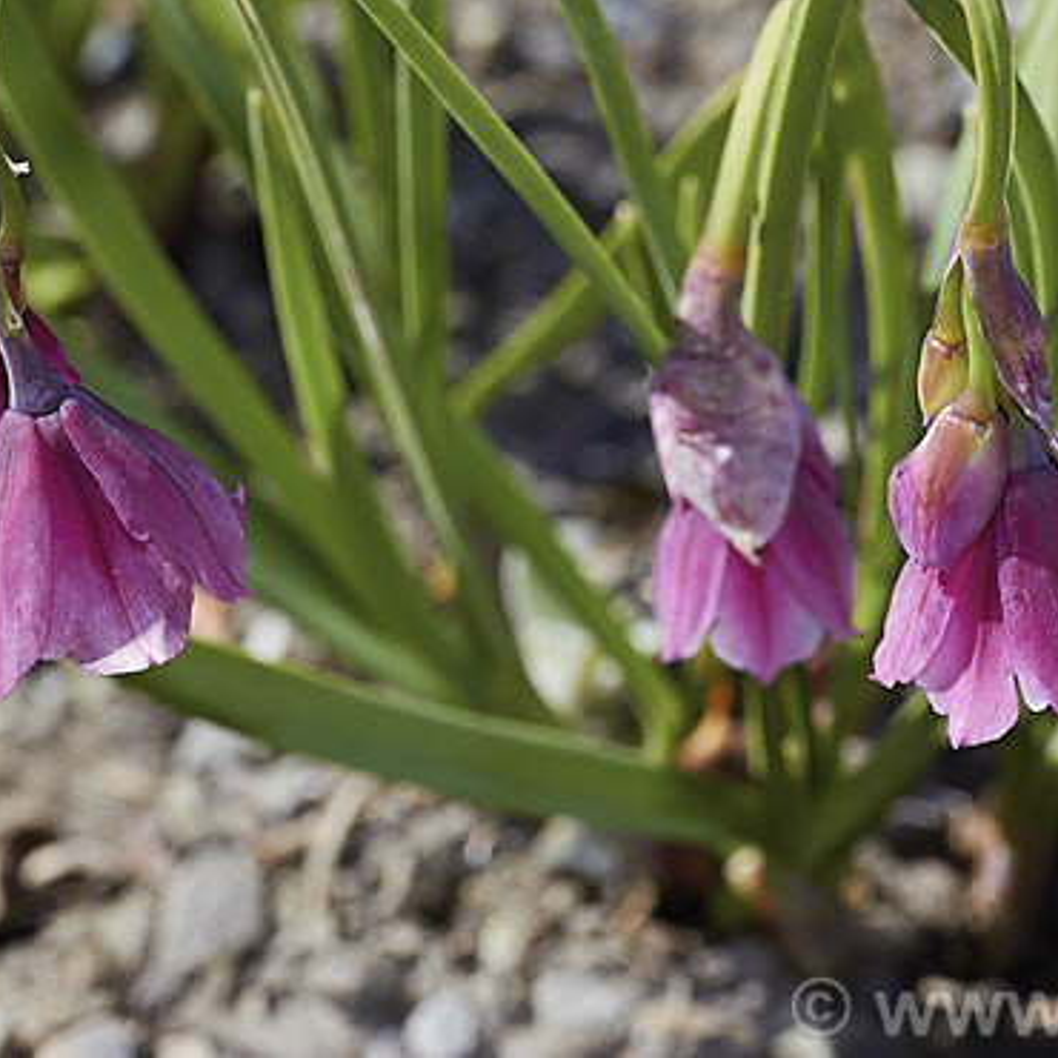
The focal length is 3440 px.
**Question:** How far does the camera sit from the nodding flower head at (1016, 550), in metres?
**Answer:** 0.202 m

